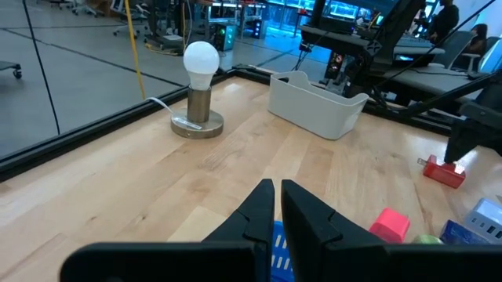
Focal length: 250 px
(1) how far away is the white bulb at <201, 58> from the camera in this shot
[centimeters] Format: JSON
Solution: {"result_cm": 40.1}
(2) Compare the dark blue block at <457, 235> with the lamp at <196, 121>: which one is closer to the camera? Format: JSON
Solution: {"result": "dark blue block"}
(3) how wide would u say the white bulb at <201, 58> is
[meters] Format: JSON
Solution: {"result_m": 0.054}
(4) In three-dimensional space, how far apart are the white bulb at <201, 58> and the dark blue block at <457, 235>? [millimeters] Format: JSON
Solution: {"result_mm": 429}
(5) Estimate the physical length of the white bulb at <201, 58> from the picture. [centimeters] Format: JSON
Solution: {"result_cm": 7.6}
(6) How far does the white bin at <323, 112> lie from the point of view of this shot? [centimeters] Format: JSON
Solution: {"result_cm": 50.4}
